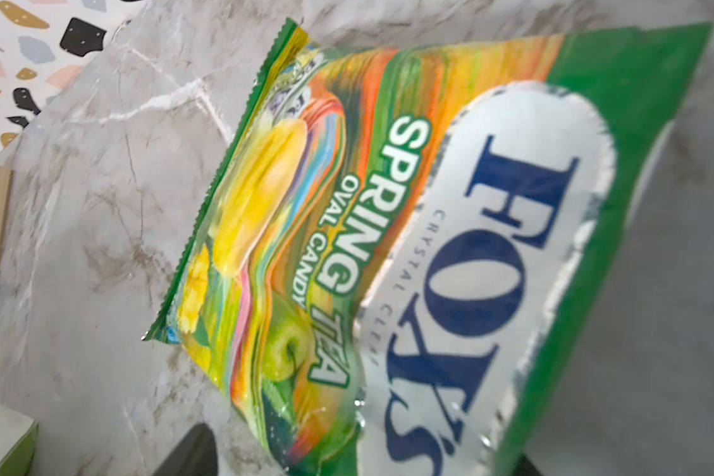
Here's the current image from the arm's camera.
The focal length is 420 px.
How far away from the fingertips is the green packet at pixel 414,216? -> 0.050 meters.
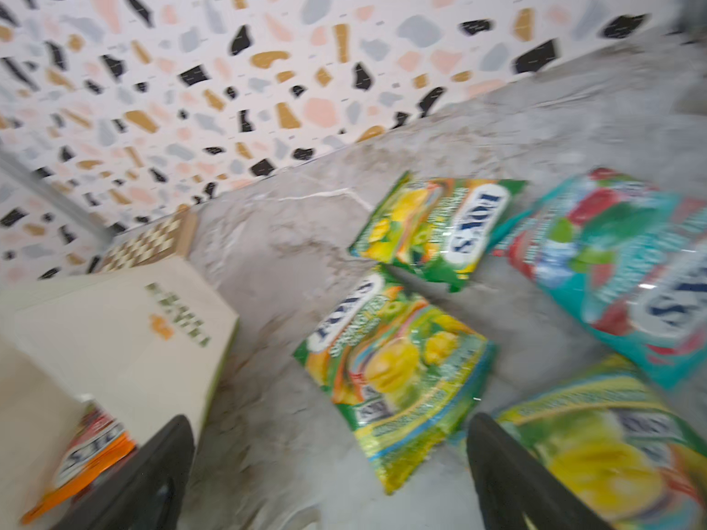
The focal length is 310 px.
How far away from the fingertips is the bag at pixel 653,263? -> 0.247 meters.
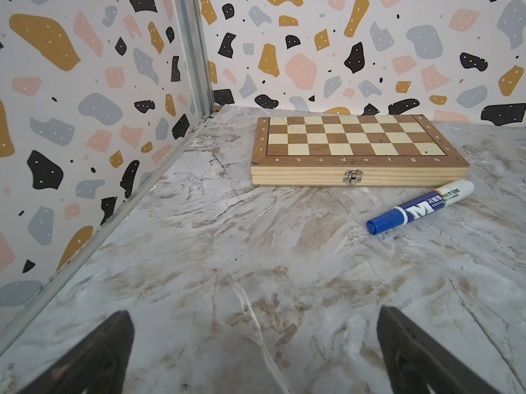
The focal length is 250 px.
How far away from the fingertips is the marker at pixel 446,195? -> 0.249 meters.
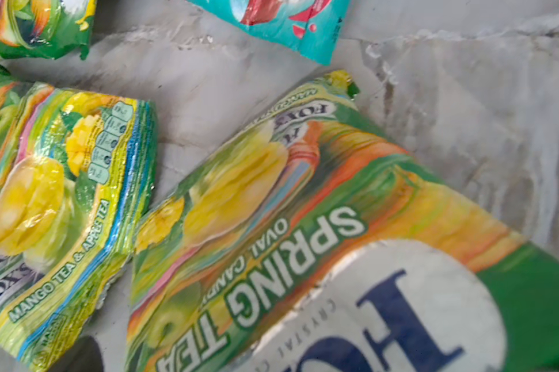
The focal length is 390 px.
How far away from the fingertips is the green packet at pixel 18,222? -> 0.168 meters.
